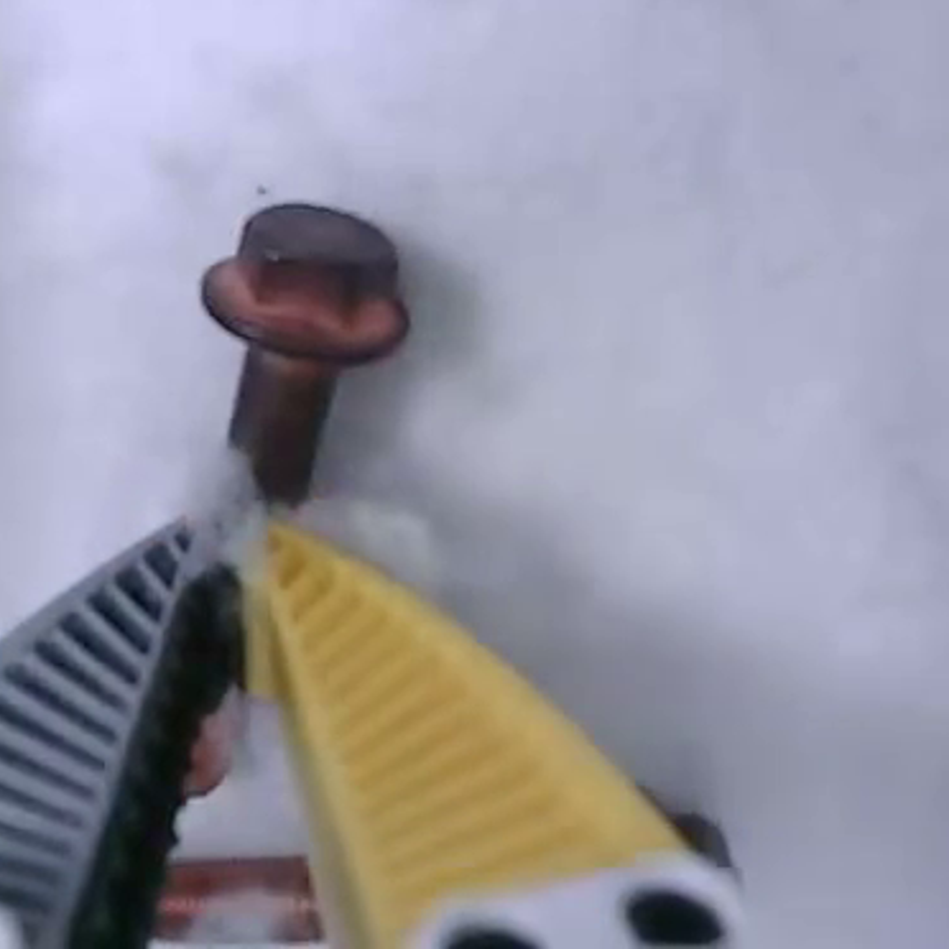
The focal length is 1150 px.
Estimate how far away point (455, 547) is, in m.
0.132
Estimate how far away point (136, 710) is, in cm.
9.8
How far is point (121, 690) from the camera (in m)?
0.100
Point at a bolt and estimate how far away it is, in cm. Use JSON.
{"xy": [304, 292], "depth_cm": 11.1}
